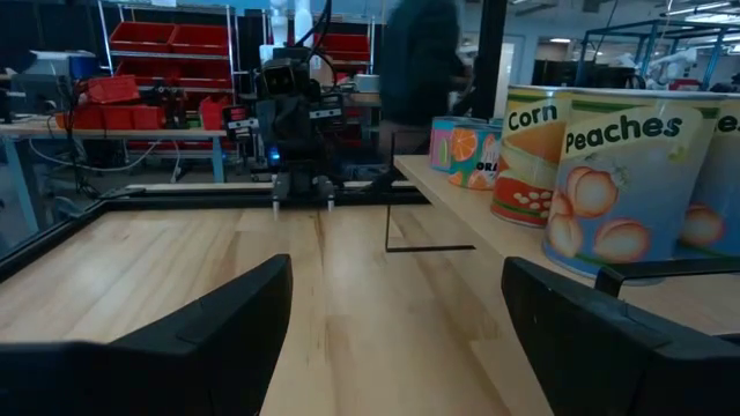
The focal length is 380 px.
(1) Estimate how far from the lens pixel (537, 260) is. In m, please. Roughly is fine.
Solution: Roughly 0.23 m from the viewpoint.
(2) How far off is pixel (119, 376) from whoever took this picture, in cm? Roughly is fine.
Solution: That's 4 cm.
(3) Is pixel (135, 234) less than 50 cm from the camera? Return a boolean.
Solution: False
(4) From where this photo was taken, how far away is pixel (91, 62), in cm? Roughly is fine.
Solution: 361 cm or so.
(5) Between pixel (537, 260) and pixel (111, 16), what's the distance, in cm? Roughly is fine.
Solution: I get 486 cm.
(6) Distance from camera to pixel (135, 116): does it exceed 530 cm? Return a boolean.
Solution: False
